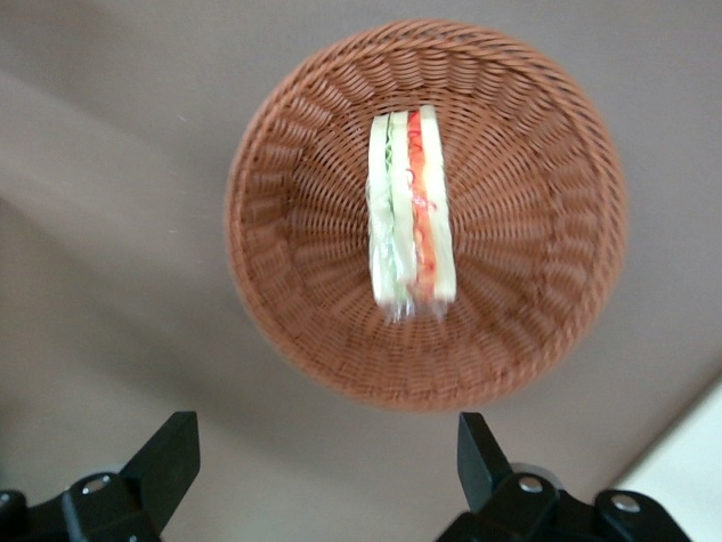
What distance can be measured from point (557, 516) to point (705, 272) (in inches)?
14.48

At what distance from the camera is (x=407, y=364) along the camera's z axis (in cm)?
39.3

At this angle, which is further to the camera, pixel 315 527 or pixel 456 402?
pixel 315 527

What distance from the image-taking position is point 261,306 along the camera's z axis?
363 millimetres

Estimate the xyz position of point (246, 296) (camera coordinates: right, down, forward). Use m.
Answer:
(-0.093, 0.021, 0.361)

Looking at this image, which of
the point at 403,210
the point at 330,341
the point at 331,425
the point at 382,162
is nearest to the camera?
the point at 403,210

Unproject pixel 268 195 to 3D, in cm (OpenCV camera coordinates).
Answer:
(-7.4, -6.1, 35.8)

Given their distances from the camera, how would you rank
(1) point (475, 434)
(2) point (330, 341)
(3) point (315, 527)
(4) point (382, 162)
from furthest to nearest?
1. (3) point (315, 527)
2. (2) point (330, 341)
3. (4) point (382, 162)
4. (1) point (475, 434)

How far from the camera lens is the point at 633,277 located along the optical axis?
0.37 m

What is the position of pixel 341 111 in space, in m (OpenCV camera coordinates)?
(-0.015, -0.125, 0.347)

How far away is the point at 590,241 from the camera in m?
0.33

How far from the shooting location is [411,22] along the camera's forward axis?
28.8cm

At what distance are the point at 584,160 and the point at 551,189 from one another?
4.5 centimetres

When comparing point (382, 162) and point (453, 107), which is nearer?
point (382, 162)

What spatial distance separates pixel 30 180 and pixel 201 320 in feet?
0.65

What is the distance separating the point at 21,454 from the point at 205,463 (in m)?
0.22

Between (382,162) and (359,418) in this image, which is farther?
(359,418)

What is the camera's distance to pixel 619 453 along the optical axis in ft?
1.39

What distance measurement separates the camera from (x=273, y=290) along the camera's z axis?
1.232ft

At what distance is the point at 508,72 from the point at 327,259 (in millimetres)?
199

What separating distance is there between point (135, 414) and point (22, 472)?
0.583 feet

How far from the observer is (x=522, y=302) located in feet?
1.22

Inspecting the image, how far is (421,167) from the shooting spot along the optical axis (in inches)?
11.64
